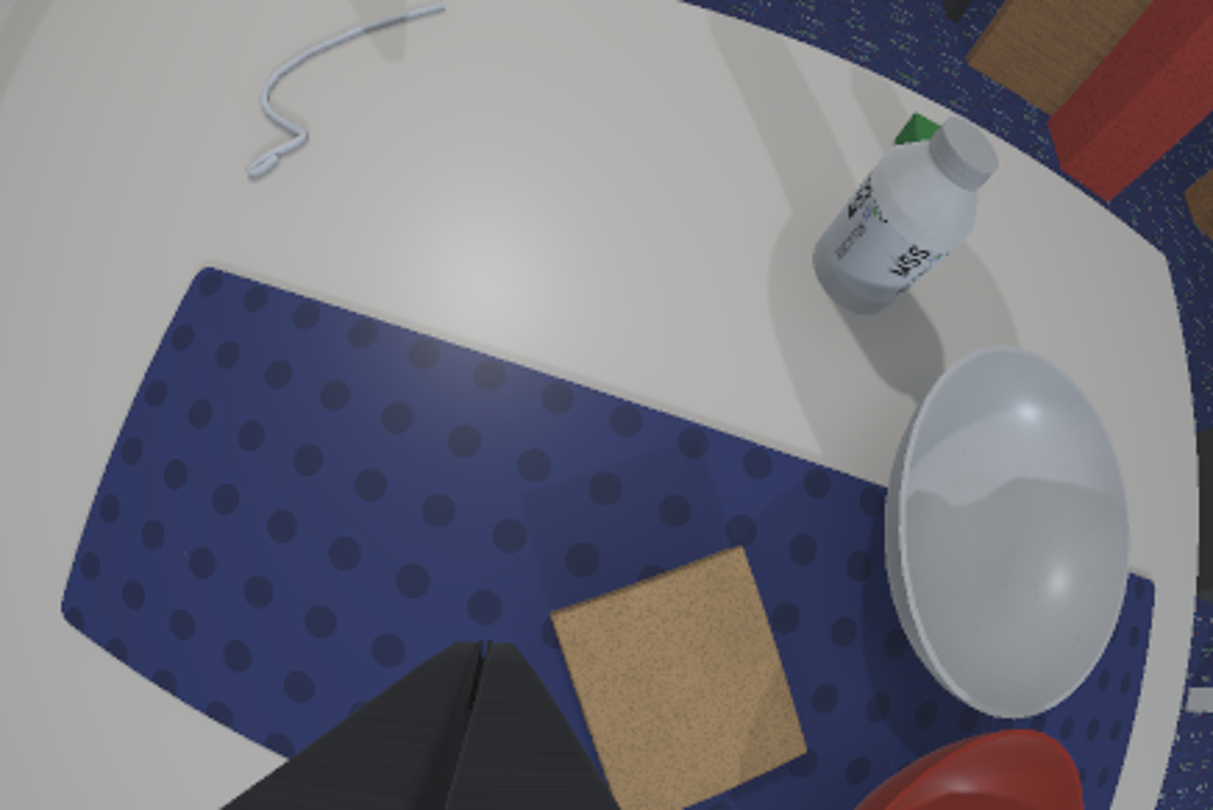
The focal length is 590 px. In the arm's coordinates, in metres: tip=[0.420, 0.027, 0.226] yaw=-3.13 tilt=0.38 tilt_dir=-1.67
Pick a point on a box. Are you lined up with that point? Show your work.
Box: at (680, 686)
Spot straight below the gripper: (506, 616)
Error right in the picture ~ 0.067 m
Error up in the picture ~ -0.028 m
Picture right, in the arm's axes = (cos(yaw), sin(yaw)) = (cos(-3.13), sin(-3.13)) = (-1.000, -0.012)
Picture up, in the arm's axes = (-sin(yaw), cos(yaw)) = (0.012, -1.000)
Move = error right * picture right + error up * picture up = 0.067 * (-1.000, -0.012) + (-0.028) * (0.012, -1.000) = (-0.067, 0.027) m
Goal = tip + move = (0.420, 0.027) + (-0.067, 0.027) = (0.353, 0.054) m
Length of the move = sqrt((-0.067)**2 + 0.027**2) = 0.072 m
Lined up (within 0.02 m)? 0.072 >= 0.02, so no
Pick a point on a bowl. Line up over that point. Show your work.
Bowl: at (1008, 533)
Spot straight below the gripper: (506, 616)
Error right in the picture ~ 0.266 m
Error up in the picture ~ 0.019 m
Picture right, in the arm's axes = (cos(yaw), sin(yaw)) = (cos(-3.13), sin(-3.13)) = (-1.000, -0.012)
Picture up, in the arm's axes = (-sin(yaw), cos(yaw)) = (0.012, -1.000)
Move = error right * picture right + error up * picture up = 0.266 * (-1.000, -0.012) + 0.019 * (0.012, -1.000) = (-0.266, -0.022) m
Goal = tip + move = (0.420, 0.027) + (-0.266, -0.022) = (0.154, 0.005) m
Length of the move = sqrt((-0.266)**2 + (-0.022)**2) = 0.267 m
Lined up before the move (within 0.02 m)? 0.267 >= 0.02, so no
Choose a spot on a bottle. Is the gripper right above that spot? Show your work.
Bottle: at (905, 218)
Spot straight below the gripper: (506, 616)
Error right in the picture ~ 0.170 m
Error up in the picture ~ 0.153 m
Picture right, in the arm's axes = (cos(yaw), sin(yaw)) = (cos(-3.13), sin(-3.13)) = (-1.000, -0.012)
Picture up, in the arm's axes = (-sin(yaw), cos(yaw)) = (0.012, -1.000)
Move = error right * picture right + error up * picture up = 0.170 * (-1.000, -0.012) + 0.153 * (0.012, -1.000) = (-0.168, -0.155) m
Goal = tip + move = (0.420, 0.027) + (-0.168, -0.155) = (0.252, -0.128) m
Length of the move = sqrt((-0.168)**2 + (-0.155)**2) = 0.229 m
Lined up (within 0.02 m)? 0.229 >= 0.02, so no
